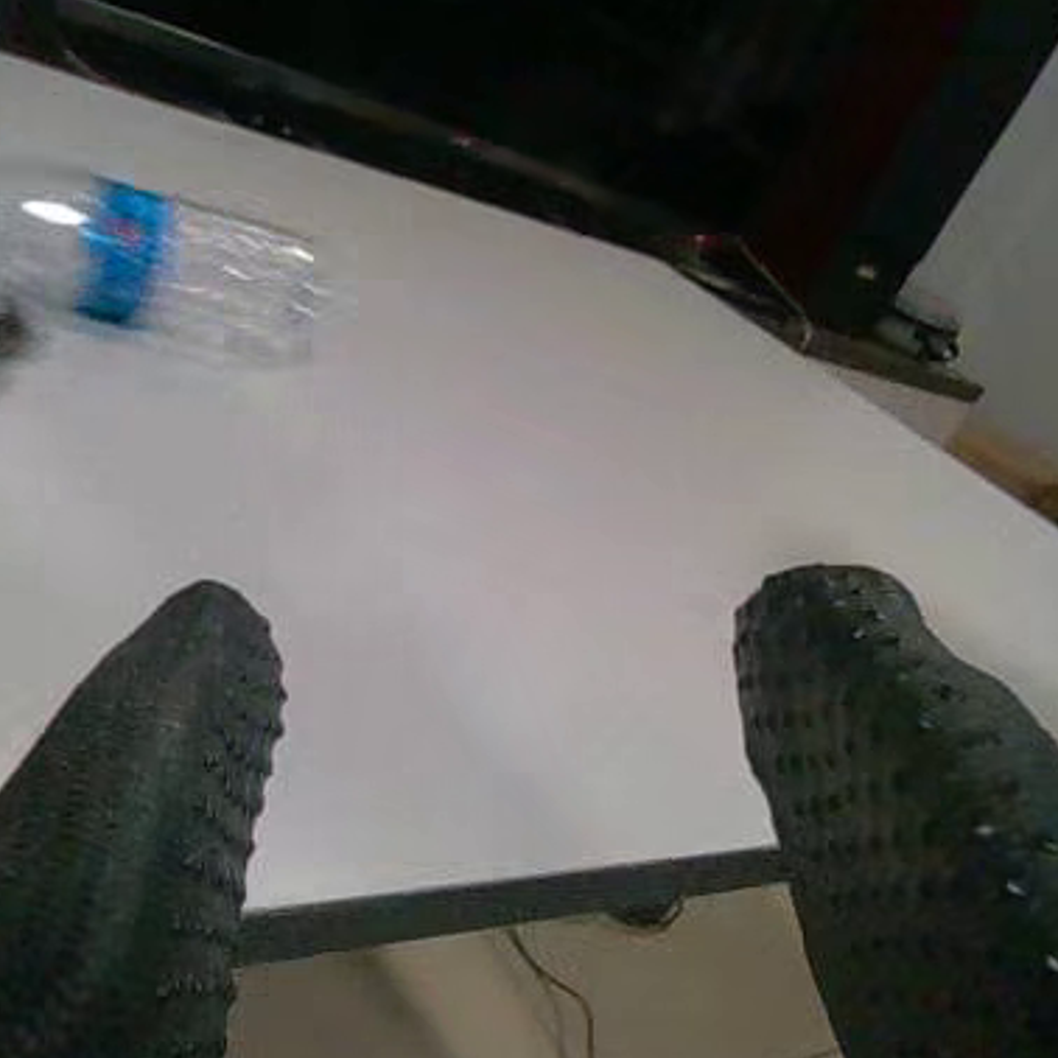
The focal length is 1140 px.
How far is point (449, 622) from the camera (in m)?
0.338
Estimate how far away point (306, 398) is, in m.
0.439
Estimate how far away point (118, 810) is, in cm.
6.7
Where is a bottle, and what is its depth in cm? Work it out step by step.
Location: (82, 242)
Endpoints: (116, 327), (154, 195)
Span in the image = sqrt((154 - 116)**2 + (327 - 195)**2) = 137 px
Real span ~ 5.0 cm
Distance = focal length * real span / span in the image = 1140 * 5.0 / 137 = 41.6 cm
